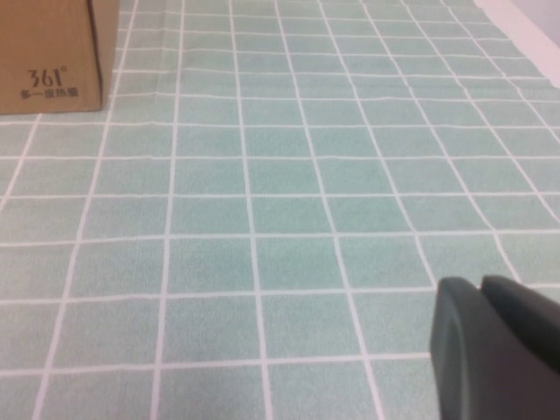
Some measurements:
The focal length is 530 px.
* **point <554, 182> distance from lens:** 14.6 inches.
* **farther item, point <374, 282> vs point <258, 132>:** Point <258, 132>.
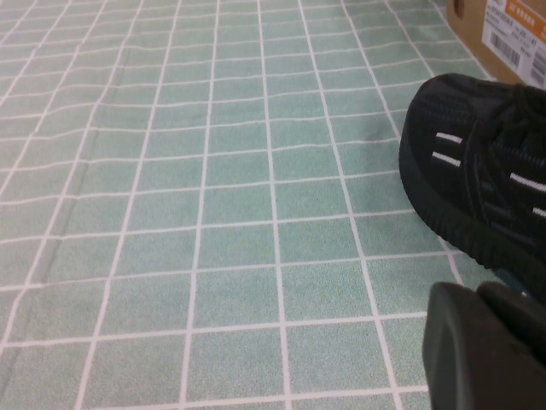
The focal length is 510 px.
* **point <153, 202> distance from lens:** 13.5 inches.
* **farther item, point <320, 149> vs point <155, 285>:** Point <320, 149>.
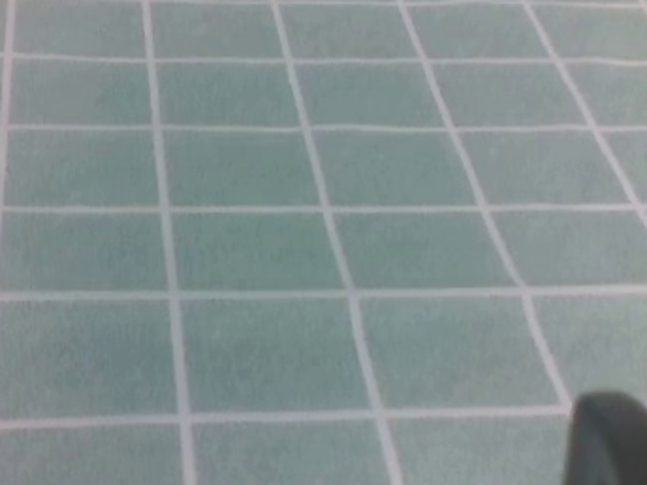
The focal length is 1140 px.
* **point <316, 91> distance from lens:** 15.4 inches.
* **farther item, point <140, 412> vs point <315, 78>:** Point <315, 78>.
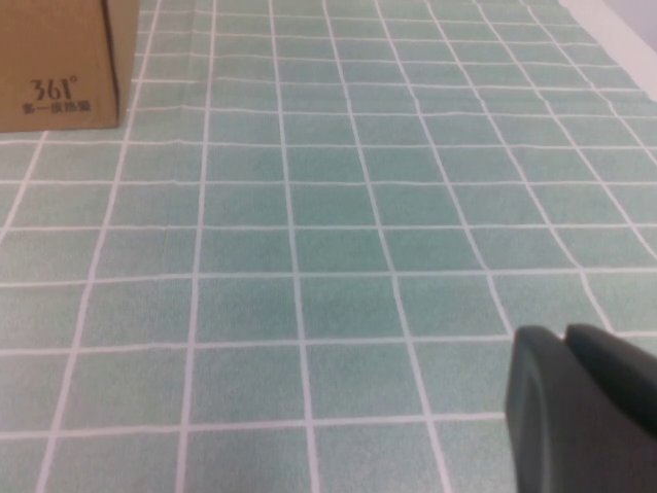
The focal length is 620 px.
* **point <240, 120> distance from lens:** 16.3 inches.
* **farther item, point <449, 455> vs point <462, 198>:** Point <462, 198>.
